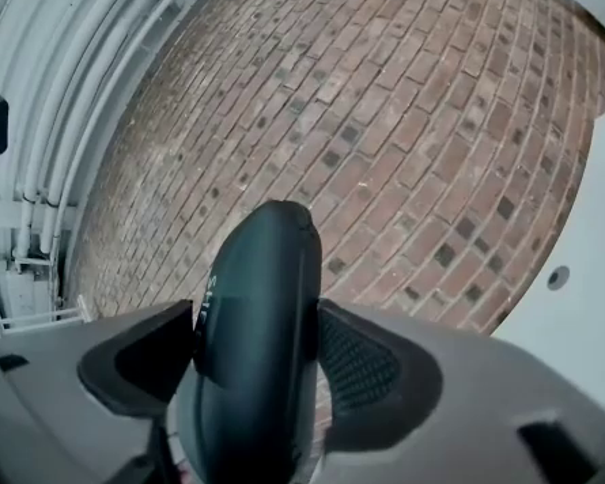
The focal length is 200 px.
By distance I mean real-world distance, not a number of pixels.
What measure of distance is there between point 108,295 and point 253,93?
133.3 centimetres

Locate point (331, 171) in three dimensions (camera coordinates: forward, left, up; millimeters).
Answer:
(502, -76, 173)

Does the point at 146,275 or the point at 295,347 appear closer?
the point at 295,347

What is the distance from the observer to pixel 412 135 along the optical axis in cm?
44.1

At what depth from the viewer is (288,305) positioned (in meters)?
0.089

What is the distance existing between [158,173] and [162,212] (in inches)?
7.02

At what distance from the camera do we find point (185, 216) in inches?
25.47

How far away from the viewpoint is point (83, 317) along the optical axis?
843 mm

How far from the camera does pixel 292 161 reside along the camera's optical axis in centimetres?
52.5

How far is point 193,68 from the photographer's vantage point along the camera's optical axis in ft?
1.944

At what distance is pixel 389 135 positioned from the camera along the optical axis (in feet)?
1.494

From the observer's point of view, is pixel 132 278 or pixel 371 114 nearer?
pixel 371 114

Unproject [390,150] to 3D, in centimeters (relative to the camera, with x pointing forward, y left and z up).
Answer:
(45.9, -22.0, 20.9)

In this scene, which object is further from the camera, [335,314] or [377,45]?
[377,45]

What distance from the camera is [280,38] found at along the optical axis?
0.485 m

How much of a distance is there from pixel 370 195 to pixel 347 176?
0.072 meters

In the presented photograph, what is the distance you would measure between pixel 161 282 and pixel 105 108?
1.155m
